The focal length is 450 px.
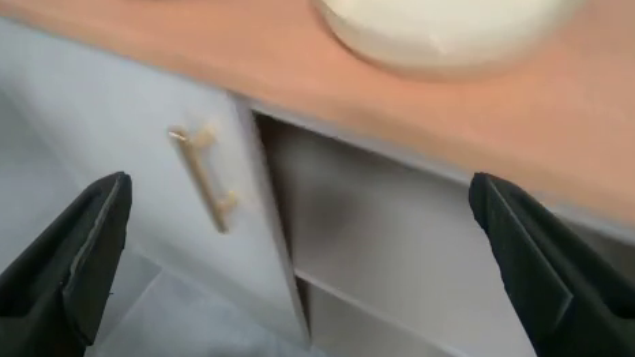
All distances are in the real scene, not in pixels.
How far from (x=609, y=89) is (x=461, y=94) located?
72mm

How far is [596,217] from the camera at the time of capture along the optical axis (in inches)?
8.04

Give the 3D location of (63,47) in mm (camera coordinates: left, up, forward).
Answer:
(227, 118, 381)

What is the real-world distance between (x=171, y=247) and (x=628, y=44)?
2.168 feet

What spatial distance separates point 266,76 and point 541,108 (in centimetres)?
14.6

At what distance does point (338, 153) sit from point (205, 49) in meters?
0.432

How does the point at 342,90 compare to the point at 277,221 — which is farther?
the point at 277,221

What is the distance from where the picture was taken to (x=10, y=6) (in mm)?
339

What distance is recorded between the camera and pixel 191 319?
972mm

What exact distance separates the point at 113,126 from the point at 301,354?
651 millimetres

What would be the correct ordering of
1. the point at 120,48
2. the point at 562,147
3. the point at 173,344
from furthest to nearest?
the point at 173,344, the point at 120,48, the point at 562,147

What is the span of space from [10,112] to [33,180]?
0.402 feet

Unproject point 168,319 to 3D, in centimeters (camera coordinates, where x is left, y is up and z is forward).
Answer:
(33.9, -32.1, 97.6)

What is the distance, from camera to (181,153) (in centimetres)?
36.3

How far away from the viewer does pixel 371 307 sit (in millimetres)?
552

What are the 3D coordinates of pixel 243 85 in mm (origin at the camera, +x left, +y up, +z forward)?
(45, 55, 265)

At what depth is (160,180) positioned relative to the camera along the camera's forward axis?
1.701 feet

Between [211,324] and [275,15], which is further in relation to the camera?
[211,324]

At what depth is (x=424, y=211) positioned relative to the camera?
631mm

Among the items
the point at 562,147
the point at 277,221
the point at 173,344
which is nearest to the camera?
the point at 562,147

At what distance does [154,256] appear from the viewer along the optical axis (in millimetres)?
890

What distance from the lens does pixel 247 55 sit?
277mm

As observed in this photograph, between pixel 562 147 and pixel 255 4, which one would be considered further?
pixel 255 4
